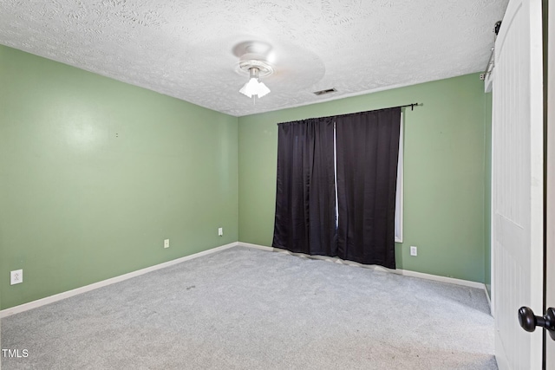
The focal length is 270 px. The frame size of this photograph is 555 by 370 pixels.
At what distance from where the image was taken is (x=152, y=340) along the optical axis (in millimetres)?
2020

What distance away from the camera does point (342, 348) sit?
6.31 ft

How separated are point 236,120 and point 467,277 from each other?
417 cm

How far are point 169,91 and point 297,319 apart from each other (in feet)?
10.4

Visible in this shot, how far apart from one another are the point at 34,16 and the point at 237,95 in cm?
216

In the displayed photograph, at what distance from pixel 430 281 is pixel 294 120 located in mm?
2918

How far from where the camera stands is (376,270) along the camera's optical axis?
11.7ft

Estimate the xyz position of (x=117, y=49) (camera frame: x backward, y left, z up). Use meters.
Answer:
(-2.45, 1.47, 1.24)

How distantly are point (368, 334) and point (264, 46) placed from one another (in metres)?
2.55

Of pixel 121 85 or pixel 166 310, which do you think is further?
pixel 121 85

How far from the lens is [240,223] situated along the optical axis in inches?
196

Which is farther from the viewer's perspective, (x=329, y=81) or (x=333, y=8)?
(x=329, y=81)

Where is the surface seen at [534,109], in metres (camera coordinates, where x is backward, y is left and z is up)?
(-0.92, -0.88, 0.26)

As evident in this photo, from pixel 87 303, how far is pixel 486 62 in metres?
4.67

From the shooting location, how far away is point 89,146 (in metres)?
2.95

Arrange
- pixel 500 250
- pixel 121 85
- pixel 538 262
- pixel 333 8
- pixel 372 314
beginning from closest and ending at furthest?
pixel 538 262 → pixel 500 250 → pixel 333 8 → pixel 372 314 → pixel 121 85

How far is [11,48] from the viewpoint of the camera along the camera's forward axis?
2400 mm

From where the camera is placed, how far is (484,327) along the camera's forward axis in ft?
7.27

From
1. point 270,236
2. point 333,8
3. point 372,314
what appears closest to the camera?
point 333,8

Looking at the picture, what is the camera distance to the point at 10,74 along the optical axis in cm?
240

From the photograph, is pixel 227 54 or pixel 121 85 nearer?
pixel 227 54

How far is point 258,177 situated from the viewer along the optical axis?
4738 mm

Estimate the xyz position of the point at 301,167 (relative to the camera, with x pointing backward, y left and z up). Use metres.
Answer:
(-4.23, -0.38, 0.27)
